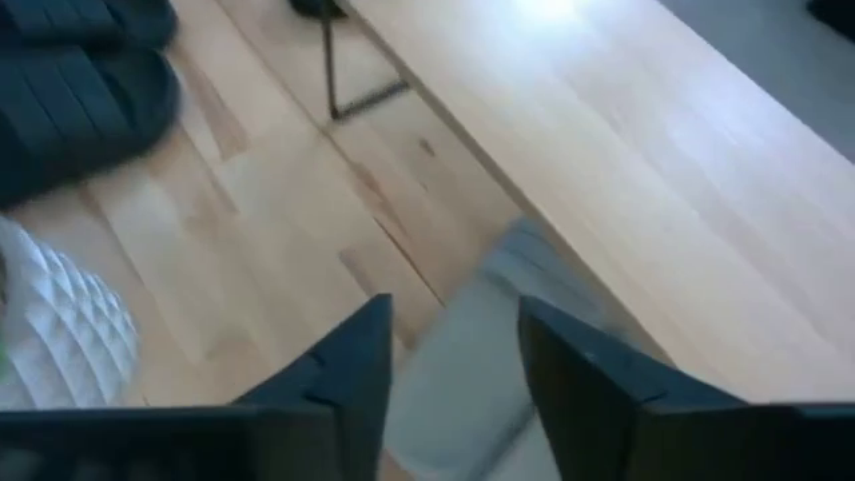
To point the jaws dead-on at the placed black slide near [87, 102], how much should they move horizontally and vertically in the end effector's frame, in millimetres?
Left by 276 mm, up by 38 mm

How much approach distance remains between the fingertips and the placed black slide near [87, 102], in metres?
0.256 m

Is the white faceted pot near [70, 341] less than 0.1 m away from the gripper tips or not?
No

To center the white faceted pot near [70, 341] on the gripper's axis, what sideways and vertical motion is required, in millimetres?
Left by 206 mm, down by 79 mm

